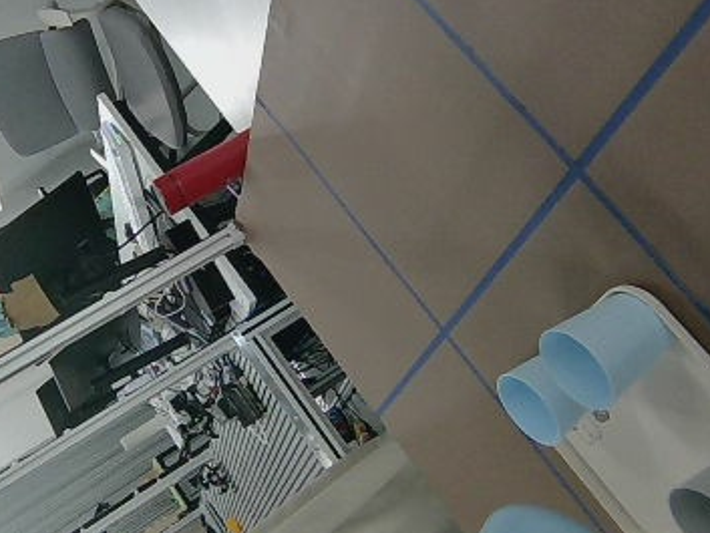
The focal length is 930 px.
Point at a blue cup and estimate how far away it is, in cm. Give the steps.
Position in the image: (608, 346)
Endpoints: (562, 384), (647, 304)
Size in the image = √((647 − 562)² + (384 − 304)²) = 117 px
Physical size ≈ 9.5 cm
Depth = focal length × physical size ÷ size in the image = 930 × 9.5 ÷ 117 = 75.5 cm
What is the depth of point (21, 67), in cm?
317.6
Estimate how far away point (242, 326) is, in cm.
218.1
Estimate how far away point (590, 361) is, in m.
0.774
